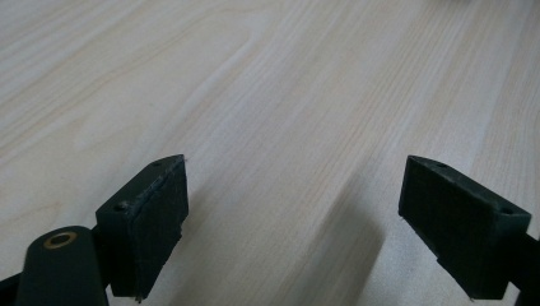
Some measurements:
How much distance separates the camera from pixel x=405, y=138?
approx. 127 millimetres
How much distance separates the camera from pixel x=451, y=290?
approx. 102 millimetres
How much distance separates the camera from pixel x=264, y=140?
approx. 121 millimetres
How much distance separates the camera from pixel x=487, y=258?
approx. 64 millimetres
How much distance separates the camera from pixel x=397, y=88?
approx. 139 millimetres
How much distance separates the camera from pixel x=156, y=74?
approx. 131 millimetres
